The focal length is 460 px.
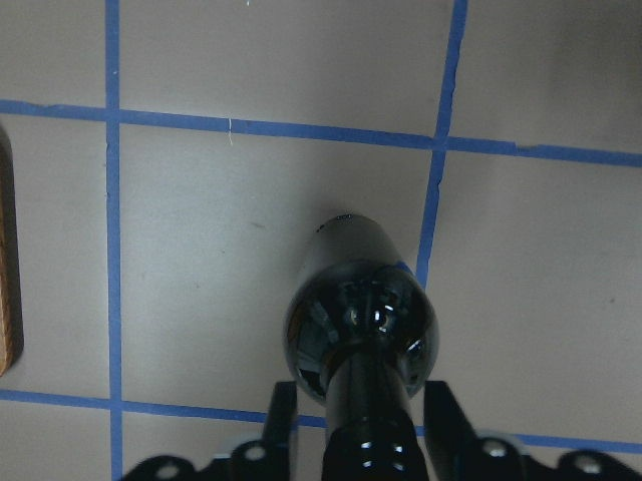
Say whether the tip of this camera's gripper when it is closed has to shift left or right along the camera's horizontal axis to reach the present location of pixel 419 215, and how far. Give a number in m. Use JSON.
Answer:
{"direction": "right", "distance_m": 0.060}

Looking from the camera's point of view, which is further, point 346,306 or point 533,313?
point 533,313

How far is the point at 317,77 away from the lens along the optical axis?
332 millimetres

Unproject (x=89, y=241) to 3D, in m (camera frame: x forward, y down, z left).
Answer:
(0.363, 0.001, 0.184)

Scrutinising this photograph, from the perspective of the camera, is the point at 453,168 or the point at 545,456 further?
the point at 545,456

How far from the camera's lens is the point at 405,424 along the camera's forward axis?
135 mm

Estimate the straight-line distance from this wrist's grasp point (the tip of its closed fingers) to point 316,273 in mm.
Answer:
73

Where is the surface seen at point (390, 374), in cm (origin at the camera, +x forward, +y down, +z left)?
(16.3, 4.7, -2.3)

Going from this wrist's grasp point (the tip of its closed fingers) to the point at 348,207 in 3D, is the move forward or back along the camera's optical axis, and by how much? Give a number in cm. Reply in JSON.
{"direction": "forward", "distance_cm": 19.2}

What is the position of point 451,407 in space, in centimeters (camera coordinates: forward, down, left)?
(13.6, 4.9, -3.7)

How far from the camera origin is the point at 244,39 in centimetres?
32.7

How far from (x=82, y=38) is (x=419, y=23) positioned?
9.40 inches

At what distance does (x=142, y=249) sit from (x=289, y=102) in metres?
0.160

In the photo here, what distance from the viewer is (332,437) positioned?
0.131m

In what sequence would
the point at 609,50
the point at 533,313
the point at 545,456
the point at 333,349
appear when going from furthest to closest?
1. the point at 545,456
2. the point at 533,313
3. the point at 609,50
4. the point at 333,349

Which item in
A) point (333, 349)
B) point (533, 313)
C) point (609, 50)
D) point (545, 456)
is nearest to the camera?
point (333, 349)

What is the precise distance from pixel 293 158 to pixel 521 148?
16.8 centimetres

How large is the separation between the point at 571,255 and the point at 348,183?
181mm

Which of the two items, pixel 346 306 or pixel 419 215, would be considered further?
pixel 419 215

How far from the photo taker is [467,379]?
1.256 ft

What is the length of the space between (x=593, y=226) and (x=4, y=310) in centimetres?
46.7

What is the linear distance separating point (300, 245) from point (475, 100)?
0.167m

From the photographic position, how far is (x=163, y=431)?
0.399m

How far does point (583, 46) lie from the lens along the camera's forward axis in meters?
0.324

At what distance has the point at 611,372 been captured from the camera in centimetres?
37.9

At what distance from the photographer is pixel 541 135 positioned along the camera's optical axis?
33.8 centimetres

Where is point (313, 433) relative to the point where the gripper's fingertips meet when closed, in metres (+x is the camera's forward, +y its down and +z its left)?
(0.237, 0.108, 0.022)
